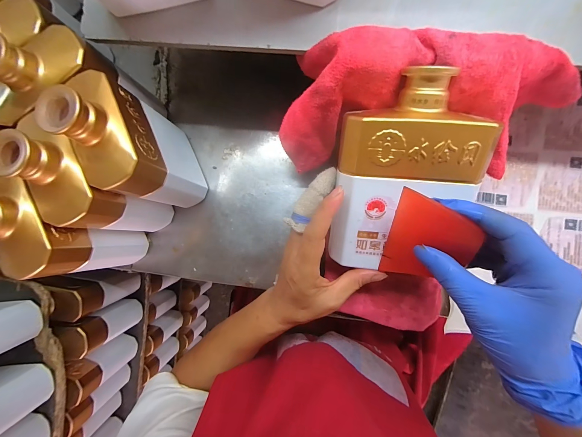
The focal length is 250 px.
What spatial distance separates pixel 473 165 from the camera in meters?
0.185

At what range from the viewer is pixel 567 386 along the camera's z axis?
163mm

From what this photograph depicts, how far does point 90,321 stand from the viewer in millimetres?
419

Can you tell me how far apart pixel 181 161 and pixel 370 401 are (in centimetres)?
32.8

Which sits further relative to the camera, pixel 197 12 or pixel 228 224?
pixel 228 224

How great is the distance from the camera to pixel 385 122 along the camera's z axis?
0.179 meters

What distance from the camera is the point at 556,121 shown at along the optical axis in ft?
1.003

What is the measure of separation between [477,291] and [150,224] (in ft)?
1.159

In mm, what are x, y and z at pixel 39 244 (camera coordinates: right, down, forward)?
(-220, 23, 220)

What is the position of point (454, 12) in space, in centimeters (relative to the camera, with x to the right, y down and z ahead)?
(13.6, -17.1, 21.0)

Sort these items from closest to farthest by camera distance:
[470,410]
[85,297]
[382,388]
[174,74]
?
1. [382,388]
2. [174,74]
3. [85,297]
4. [470,410]

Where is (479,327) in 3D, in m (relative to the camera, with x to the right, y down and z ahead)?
(0.128, 0.074, 0.170)

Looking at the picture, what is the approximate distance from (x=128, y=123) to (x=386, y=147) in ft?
0.730

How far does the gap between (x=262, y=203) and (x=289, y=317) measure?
155mm

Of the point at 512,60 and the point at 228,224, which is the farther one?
the point at 228,224

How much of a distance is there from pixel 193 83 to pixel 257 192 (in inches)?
7.21

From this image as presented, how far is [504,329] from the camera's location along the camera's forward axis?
162mm

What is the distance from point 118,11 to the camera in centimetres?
23.3

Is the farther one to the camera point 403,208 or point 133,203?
point 133,203

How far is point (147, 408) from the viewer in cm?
27.1

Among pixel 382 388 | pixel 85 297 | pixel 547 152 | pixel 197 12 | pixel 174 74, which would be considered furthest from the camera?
pixel 85 297

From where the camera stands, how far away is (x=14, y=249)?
223 millimetres

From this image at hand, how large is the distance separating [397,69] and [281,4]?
0.124 metres
